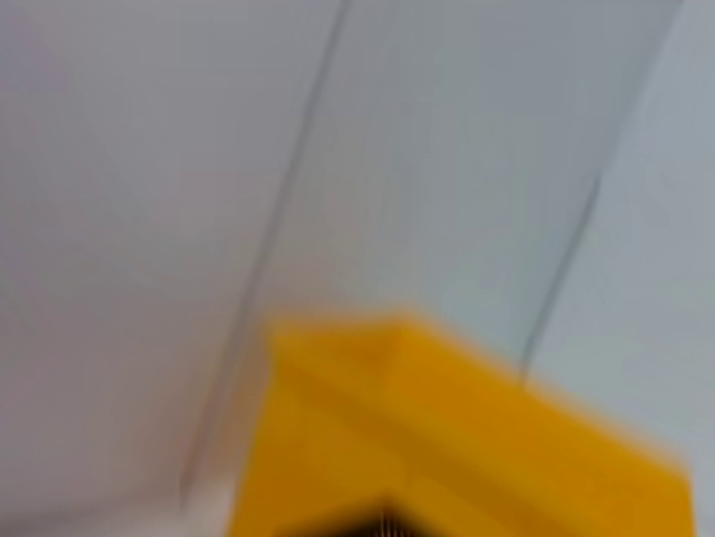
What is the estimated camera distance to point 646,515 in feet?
1.745

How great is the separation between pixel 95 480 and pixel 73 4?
23.3cm

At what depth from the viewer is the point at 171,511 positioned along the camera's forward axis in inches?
21.09

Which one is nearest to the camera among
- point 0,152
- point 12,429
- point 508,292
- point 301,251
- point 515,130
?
point 0,152

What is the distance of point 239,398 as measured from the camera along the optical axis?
561 mm

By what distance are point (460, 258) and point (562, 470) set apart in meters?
0.193

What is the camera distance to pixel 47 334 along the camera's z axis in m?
0.447

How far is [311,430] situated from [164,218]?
0.116 meters

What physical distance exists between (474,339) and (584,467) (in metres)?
0.238

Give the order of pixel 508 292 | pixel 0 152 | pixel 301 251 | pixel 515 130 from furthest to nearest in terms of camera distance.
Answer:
pixel 508 292, pixel 515 130, pixel 301 251, pixel 0 152

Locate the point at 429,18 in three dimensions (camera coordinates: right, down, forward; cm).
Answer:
(3.8, -13.1, 55.8)

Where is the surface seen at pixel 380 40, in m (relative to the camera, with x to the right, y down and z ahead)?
(0.012, -0.114, 0.534)

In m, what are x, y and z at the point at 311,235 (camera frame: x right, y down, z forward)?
(-0.024, -0.017, 0.557)

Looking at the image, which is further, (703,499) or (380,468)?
(703,499)

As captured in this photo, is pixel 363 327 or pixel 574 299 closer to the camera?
pixel 363 327

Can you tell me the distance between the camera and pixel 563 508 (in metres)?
0.419

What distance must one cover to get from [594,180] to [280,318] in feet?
1.194

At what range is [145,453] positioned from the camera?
532 mm

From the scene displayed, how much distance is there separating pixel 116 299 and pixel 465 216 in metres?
0.282

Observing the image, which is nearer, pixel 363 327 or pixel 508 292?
pixel 363 327

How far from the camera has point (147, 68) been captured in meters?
0.435

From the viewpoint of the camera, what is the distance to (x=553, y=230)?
2.671 feet

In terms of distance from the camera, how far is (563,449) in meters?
0.553
